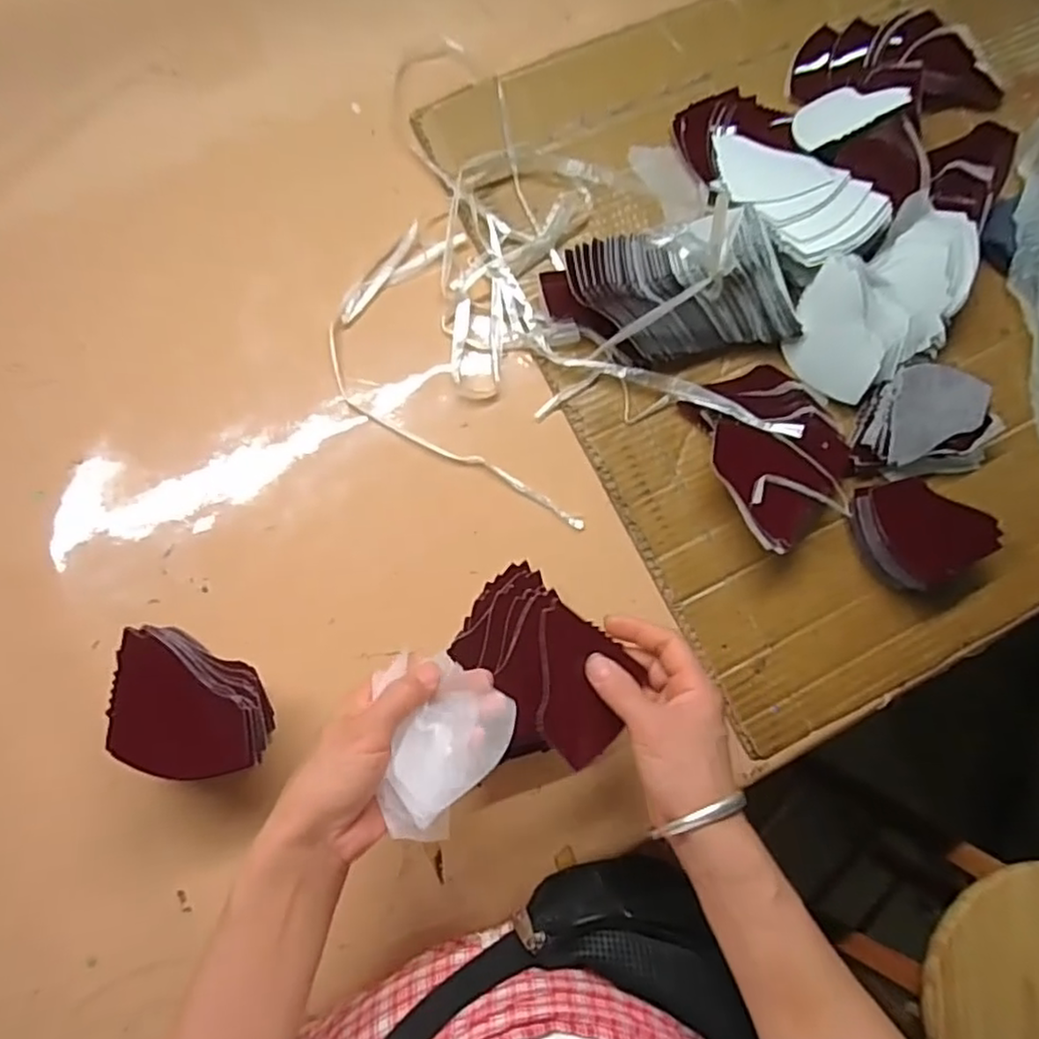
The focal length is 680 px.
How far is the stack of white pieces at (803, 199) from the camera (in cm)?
56.1
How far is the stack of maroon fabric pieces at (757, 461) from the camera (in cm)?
53.5
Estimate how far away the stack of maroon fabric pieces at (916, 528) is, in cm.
53.4
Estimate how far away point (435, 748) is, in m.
0.361
